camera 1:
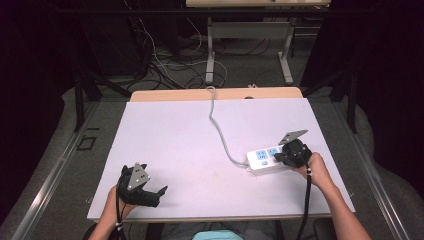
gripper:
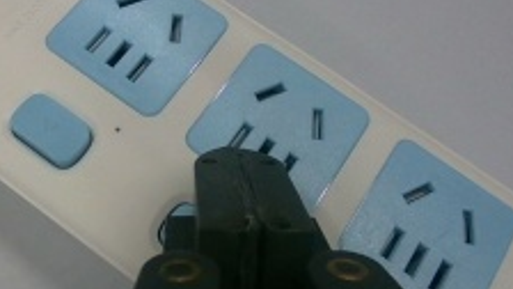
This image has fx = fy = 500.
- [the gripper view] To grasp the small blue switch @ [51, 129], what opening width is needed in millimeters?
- Looks like 13 mm.
